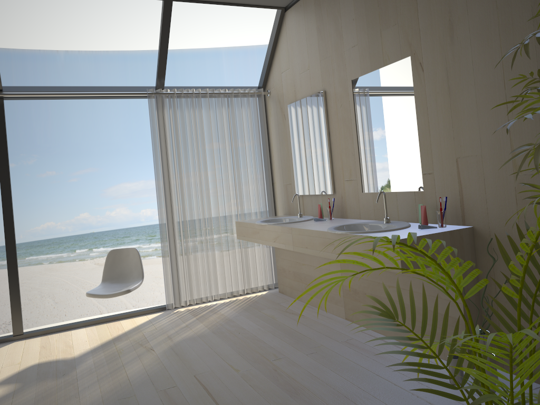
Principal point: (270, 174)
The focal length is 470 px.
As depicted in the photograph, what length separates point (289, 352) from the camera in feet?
10.1

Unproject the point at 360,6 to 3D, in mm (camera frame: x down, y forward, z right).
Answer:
(-1218, 3386, 660)

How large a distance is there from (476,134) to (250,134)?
264 centimetres

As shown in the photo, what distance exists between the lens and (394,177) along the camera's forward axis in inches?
126

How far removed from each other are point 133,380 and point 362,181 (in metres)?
2.07

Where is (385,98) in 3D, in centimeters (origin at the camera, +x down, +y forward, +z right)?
(-53, 322, 80)

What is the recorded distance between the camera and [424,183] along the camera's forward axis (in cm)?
295

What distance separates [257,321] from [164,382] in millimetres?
1167

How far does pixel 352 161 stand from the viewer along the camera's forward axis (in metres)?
3.63

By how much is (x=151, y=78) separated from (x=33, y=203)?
4996mm

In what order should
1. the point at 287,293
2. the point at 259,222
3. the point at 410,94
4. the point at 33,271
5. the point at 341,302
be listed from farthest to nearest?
1. the point at 33,271
2. the point at 287,293
3. the point at 259,222
4. the point at 341,302
5. the point at 410,94

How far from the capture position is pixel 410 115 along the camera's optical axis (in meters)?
3.02

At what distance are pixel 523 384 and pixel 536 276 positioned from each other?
1.41m

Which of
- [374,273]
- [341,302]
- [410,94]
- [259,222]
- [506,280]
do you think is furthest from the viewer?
[259,222]

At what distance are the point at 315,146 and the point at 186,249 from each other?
5.24ft

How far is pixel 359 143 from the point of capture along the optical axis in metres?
3.54

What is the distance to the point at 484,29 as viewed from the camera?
246 cm

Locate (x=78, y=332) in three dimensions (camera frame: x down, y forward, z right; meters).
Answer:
(1.35, 3.99, -1.63)

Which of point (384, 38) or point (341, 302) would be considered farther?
point (341, 302)

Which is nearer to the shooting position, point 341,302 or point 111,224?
point 341,302

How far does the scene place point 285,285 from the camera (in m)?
4.59

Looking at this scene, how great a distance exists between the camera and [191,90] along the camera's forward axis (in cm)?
456

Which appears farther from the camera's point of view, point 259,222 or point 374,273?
point 259,222
